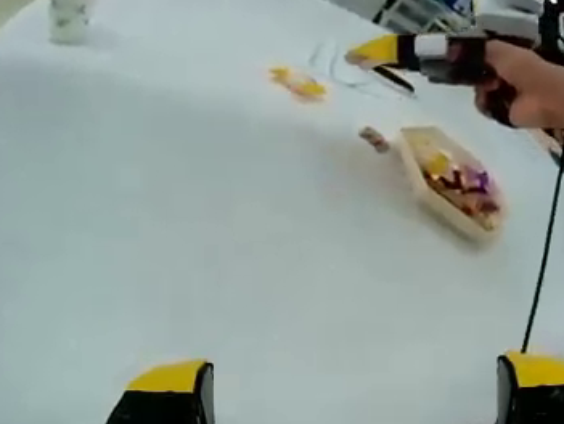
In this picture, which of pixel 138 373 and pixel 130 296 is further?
pixel 130 296

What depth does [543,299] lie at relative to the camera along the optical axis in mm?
384

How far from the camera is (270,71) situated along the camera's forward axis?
459mm

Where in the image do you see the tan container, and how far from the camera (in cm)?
(450, 182), 42.2 cm

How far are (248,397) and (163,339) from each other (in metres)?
0.063

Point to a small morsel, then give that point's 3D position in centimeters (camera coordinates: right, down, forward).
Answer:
(375, 140), at (12.5, -9.8, 44.3)

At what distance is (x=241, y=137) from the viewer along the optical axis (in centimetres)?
34.2

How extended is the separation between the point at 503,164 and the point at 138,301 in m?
0.774

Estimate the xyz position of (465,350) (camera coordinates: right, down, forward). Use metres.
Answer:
(0.169, 0.136, 0.272)

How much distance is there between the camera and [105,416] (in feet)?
0.485

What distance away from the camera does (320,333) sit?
23.7 centimetres

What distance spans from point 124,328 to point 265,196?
0.549ft

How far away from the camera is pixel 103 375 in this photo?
0.535 ft

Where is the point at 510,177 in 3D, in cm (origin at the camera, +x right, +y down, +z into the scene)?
(50.0, -7.6, 62.9)

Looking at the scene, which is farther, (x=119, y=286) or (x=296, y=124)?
(x=296, y=124)

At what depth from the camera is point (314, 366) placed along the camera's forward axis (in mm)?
218

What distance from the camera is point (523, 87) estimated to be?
0.248m

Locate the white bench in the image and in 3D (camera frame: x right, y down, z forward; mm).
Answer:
(119, 227), at (-119, 11, 228)

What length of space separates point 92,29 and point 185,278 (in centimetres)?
37.1

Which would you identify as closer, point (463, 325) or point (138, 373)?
point (138, 373)

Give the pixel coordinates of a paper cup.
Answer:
(69,4)
